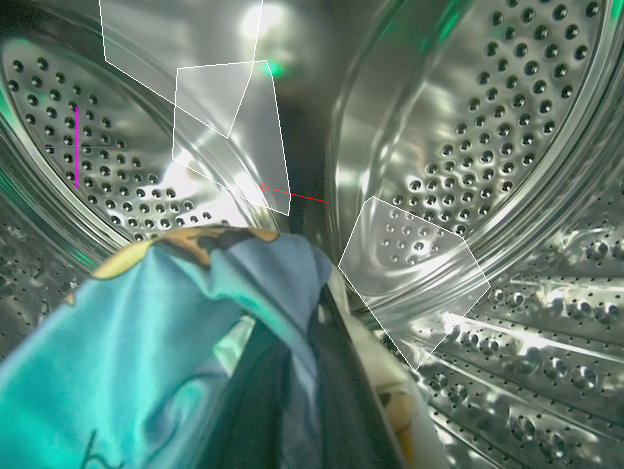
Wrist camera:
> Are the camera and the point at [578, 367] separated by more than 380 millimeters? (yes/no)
no
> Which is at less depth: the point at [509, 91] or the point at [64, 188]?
the point at [509, 91]
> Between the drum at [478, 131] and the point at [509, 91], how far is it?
35 millimeters
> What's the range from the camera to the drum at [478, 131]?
256 millimeters
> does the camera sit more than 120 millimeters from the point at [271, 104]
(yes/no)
yes
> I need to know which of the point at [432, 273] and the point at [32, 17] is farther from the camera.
the point at [432, 273]
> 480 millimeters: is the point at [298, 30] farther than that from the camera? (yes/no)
no
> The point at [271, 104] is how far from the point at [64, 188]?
223 millimeters
